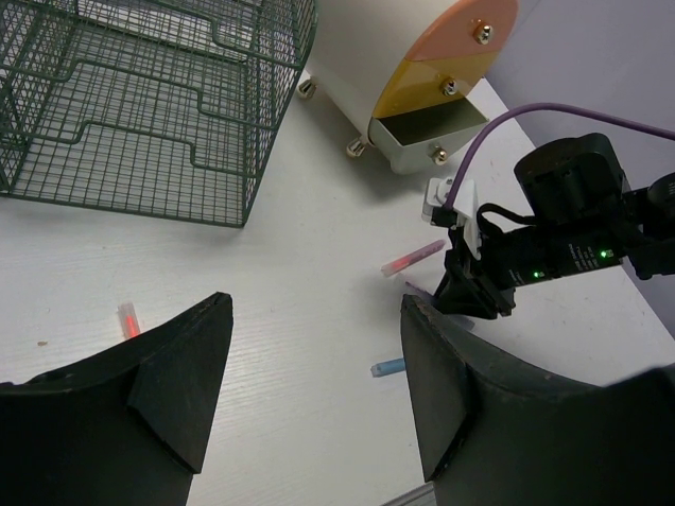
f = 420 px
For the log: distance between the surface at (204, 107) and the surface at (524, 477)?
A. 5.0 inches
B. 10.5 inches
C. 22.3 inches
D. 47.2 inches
C
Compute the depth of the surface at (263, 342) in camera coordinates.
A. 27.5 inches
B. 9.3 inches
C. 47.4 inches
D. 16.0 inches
D
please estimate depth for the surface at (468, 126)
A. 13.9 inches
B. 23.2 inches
B
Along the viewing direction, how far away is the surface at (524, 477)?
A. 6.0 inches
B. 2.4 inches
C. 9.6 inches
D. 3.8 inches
B
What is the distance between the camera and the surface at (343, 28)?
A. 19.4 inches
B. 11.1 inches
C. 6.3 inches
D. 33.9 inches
A
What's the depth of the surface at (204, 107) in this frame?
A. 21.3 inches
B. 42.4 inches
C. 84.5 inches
A
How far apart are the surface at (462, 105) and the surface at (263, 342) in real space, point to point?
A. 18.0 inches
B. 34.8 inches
A
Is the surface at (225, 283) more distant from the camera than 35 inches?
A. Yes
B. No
B
